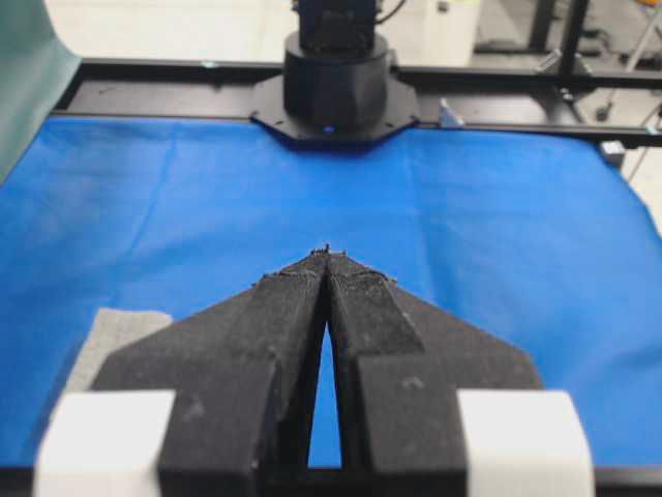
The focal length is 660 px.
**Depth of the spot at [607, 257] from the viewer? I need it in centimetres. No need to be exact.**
57 cm

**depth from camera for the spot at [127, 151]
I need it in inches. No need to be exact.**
27 in

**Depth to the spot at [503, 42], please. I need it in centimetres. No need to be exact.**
273 cm

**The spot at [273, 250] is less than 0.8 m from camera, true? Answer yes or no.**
yes

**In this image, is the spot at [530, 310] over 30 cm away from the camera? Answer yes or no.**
no

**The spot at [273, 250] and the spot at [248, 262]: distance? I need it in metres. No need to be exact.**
0.03 m

